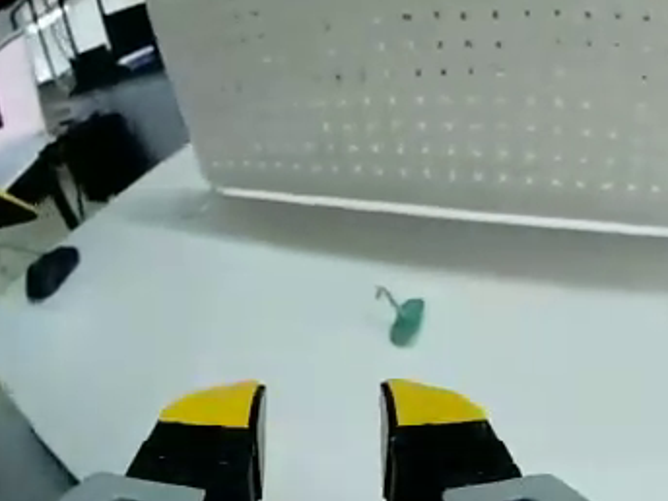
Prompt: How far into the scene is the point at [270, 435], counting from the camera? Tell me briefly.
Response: The depth of the point at [270, 435] is 26.7 cm.

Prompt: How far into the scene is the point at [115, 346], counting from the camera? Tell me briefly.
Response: The depth of the point at [115, 346] is 36.1 cm.

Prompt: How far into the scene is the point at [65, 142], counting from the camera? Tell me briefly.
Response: The depth of the point at [65, 142] is 242.3 cm.

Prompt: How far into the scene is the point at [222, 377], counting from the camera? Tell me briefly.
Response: The depth of the point at [222, 377] is 31.6 cm.

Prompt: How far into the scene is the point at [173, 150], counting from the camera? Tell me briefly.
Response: The depth of the point at [173, 150] is 250.4 cm.

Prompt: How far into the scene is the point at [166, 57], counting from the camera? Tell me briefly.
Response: The depth of the point at [166, 57] is 44.8 cm.

